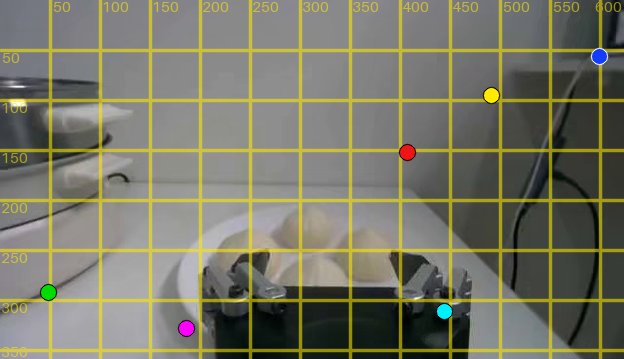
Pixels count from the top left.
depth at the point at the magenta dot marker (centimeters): 32.0
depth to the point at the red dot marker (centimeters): 65.9
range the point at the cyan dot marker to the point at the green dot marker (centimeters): 39.3
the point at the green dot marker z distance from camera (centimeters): 33.3
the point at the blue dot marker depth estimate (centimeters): 58.6
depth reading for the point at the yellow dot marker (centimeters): 62.2
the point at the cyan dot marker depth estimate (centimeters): 14.5
